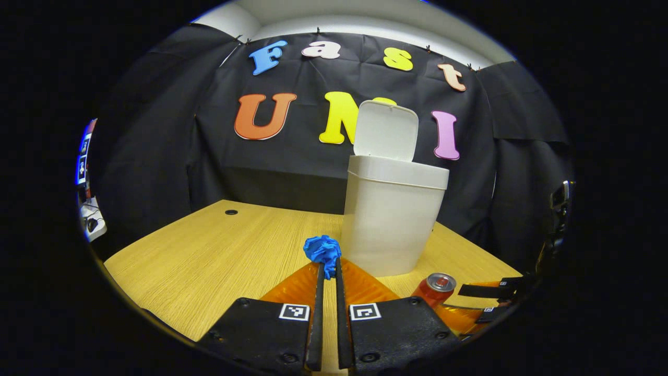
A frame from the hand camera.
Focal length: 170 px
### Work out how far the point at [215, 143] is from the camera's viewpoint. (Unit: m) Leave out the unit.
0.620

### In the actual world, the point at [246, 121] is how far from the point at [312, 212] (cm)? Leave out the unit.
55.6

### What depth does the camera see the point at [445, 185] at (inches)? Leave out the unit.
10.4

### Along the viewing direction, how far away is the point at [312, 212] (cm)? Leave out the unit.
68.7

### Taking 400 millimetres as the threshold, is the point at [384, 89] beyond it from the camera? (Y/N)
Y

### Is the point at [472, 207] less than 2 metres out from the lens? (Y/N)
Y

